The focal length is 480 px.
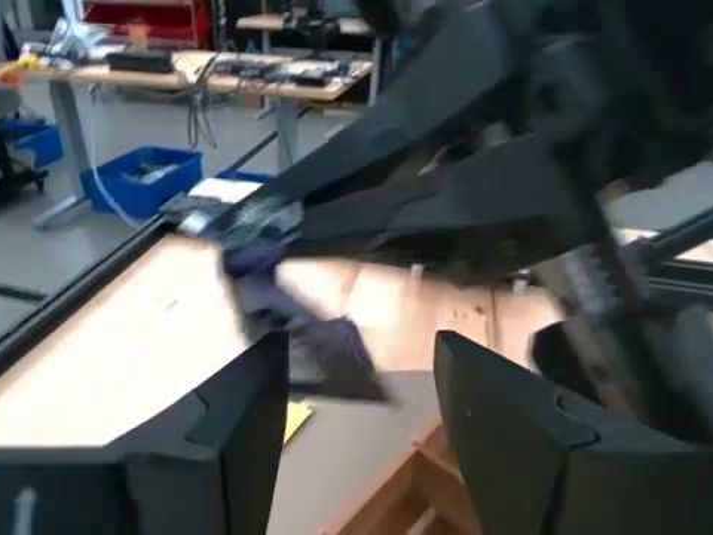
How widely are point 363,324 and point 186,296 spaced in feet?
0.586

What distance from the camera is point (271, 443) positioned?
84mm

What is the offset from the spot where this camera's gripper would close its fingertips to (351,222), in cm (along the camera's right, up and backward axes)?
(-0.3, 3.1, -0.6)

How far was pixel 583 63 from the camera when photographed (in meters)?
0.125

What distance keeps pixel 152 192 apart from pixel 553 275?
256.6 centimetres

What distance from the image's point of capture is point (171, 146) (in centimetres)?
293.0

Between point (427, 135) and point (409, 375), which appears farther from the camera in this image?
point (409, 375)

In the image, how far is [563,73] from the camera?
0.413 ft

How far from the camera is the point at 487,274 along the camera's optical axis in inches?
5.89

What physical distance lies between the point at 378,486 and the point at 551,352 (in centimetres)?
13.3

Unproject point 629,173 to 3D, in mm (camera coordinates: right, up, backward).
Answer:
(71, 25, -131)

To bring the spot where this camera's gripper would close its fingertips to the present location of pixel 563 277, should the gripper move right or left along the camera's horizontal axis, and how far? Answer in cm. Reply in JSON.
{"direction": "right", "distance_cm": 5.5}

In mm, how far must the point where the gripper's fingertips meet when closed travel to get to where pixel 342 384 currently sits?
9

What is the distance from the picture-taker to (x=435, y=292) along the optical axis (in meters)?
0.506

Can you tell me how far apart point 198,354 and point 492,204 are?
34.0cm

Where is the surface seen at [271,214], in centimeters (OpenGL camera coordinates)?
(-2.0, 1.2, -11.2)

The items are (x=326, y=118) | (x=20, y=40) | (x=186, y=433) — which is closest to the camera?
(x=186, y=433)

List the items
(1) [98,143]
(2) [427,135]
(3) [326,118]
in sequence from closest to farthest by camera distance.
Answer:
(2) [427,135] < (1) [98,143] < (3) [326,118]

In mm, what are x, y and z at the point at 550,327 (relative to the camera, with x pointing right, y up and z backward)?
(63, -20, -163)

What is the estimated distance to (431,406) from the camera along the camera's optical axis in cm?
36.8

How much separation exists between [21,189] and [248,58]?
5.404ft

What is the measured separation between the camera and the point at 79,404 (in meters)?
0.343

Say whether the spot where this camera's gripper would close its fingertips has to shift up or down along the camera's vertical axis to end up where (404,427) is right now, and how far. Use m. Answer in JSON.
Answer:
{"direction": "down", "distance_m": 0.095}

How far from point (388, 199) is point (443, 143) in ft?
0.081

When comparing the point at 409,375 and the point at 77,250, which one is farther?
the point at 77,250

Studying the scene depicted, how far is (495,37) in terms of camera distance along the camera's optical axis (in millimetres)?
117

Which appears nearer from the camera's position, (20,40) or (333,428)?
(333,428)
